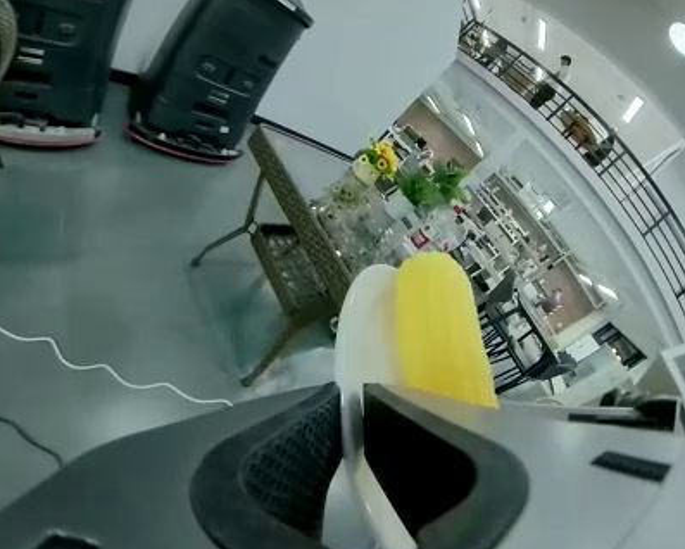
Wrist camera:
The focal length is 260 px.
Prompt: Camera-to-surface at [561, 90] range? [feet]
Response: 10.8 feet

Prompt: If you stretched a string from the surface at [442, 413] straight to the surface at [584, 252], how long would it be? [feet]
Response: 19.4 feet

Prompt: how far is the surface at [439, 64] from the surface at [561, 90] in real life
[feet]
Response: 9.9 feet

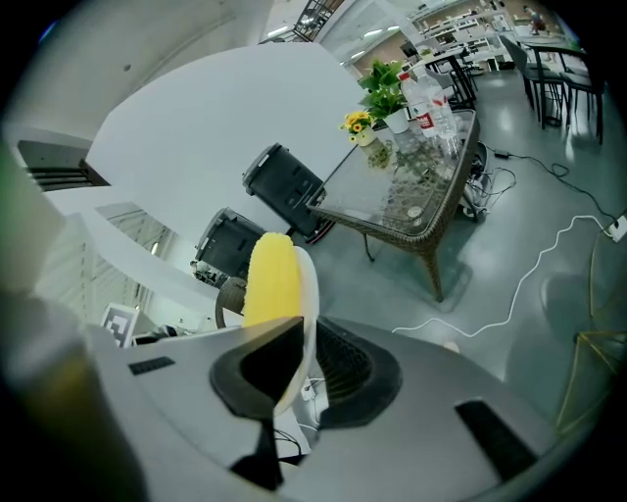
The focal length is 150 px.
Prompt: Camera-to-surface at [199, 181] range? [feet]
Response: 4.8 feet

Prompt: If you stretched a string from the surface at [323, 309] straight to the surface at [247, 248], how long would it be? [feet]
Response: 3.0 feet

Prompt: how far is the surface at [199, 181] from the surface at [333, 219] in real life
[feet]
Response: 6.0 feet

